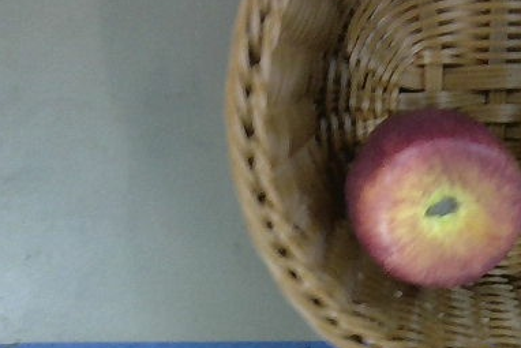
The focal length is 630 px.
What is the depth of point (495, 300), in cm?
31.1
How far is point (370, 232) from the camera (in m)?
0.259
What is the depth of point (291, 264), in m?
0.255
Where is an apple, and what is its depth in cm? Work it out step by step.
Pixel: (437, 193)
Edges: (371, 135), (498, 262)
Span in the image = sqrt((498 - 371)^2 + (262 - 135)^2) = 180 px
Physical span ≈ 7.5 cm
Depth = focal length * physical span / span in the image = 630 * 7.5 / 180 = 26.2 cm
